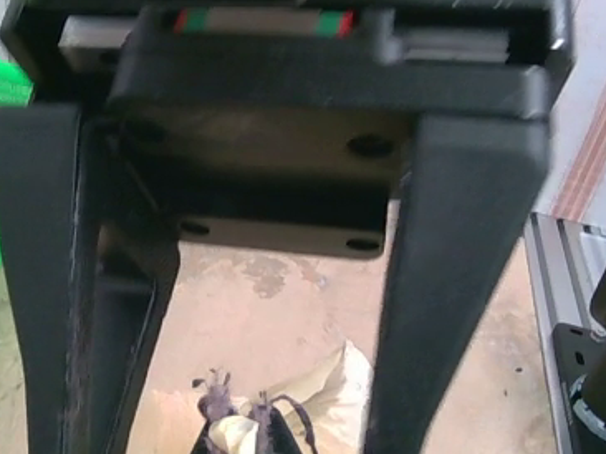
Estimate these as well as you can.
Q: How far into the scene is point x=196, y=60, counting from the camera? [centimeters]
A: 10.1 cm from the camera.
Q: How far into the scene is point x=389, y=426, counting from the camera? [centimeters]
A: 9.9 cm from the camera.
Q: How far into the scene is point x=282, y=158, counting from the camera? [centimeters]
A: 11.9 cm from the camera.
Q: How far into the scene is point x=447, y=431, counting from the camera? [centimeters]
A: 47.7 cm from the camera.
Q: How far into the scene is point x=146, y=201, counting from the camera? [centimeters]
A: 13.6 cm from the camera.
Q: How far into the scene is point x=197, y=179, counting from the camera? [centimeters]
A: 13.4 cm from the camera.
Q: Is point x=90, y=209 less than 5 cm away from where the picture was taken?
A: No
